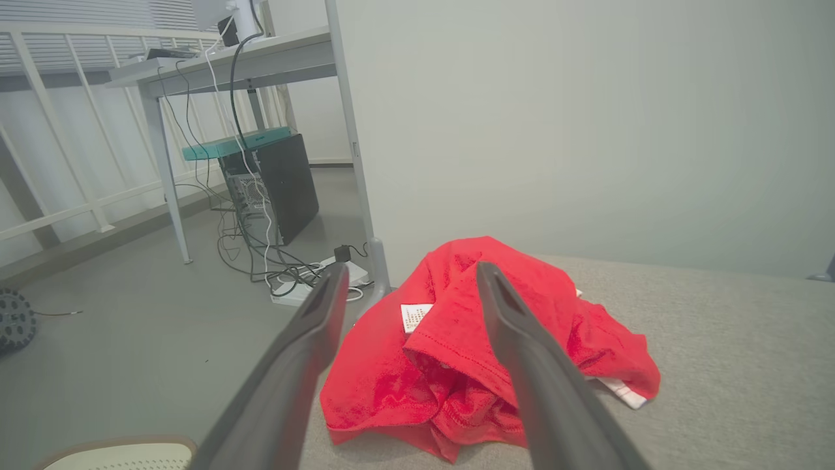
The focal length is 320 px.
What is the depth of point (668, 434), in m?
0.213
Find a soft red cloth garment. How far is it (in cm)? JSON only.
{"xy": [419, 387], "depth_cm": 22.6}
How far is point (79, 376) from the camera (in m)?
0.819
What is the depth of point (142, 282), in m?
1.249
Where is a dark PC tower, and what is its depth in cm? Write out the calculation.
Location: (279, 165)
Edges: (259, 146), (288, 243)
Size in the image = √((288 - 259)² + (243 - 146)²) = 101 px
Real size ≈ 41.0 cm
Distance = focal length · real size / size in the image = 320 · 41.0 / 101 = 129.9 cm
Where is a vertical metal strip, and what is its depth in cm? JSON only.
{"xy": [85, 185], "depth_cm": 138.6}
